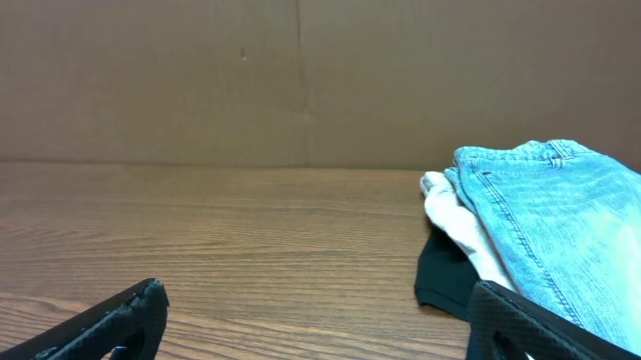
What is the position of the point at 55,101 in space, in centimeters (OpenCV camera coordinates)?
(-54.3, -16.0, 66.6)

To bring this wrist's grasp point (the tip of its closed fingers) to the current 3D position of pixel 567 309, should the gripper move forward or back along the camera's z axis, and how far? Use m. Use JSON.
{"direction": "forward", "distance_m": 0.148}

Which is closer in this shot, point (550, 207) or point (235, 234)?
point (550, 207)

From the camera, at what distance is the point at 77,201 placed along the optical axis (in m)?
0.57

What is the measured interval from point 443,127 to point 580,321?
15.59 inches

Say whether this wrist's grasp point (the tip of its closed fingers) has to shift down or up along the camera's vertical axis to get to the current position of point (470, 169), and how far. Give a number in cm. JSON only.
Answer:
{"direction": "up", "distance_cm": 4.8}

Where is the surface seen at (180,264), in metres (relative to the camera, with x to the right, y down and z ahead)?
(-0.169, 0.106, 0.400)

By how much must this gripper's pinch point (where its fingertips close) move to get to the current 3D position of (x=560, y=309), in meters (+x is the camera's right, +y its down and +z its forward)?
(0.185, 0.065, 0.149)

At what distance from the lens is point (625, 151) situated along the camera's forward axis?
55.8cm

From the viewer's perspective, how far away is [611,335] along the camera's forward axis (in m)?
0.23

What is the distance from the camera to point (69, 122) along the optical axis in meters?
0.69

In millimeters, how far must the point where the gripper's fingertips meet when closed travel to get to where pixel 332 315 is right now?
246

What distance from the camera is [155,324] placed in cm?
8.9

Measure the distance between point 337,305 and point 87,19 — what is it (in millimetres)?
636

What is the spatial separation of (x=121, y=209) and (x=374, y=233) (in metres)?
0.41

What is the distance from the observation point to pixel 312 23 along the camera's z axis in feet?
1.70

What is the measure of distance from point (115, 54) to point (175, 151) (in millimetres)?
207

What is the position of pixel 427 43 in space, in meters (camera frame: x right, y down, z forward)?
(0.174, -0.215, 0.513)

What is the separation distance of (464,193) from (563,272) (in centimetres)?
16.1

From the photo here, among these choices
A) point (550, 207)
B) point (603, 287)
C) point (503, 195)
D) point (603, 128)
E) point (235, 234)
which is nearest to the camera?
point (603, 287)

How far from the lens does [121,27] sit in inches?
22.22

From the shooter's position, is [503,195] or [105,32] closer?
[503,195]

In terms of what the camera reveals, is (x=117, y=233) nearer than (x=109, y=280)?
No

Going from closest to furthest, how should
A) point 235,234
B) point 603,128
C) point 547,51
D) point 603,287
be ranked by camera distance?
point 603,287 < point 235,234 < point 547,51 < point 603,128

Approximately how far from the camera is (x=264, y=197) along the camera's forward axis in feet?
1.80

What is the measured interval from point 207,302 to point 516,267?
0.988ft

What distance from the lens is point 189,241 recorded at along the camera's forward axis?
0.44 m
